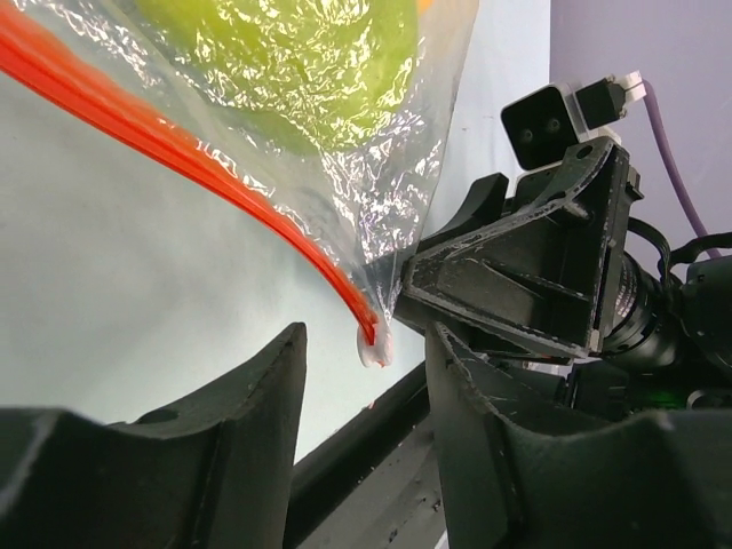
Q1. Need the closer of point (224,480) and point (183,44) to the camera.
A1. point (224,480)

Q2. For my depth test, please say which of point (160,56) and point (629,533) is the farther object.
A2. point (160,56)

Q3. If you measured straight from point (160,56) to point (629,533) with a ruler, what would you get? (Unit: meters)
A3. 0.156 m

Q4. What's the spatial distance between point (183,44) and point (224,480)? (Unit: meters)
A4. 0.134 m

